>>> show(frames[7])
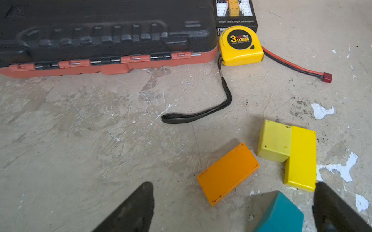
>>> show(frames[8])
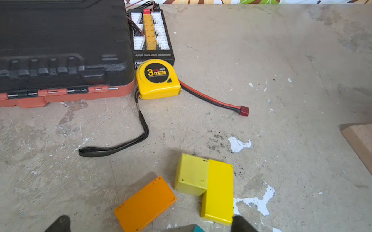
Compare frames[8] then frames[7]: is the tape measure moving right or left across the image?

right

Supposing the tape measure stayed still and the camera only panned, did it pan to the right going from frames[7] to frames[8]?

yes

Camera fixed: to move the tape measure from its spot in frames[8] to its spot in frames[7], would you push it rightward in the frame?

yes

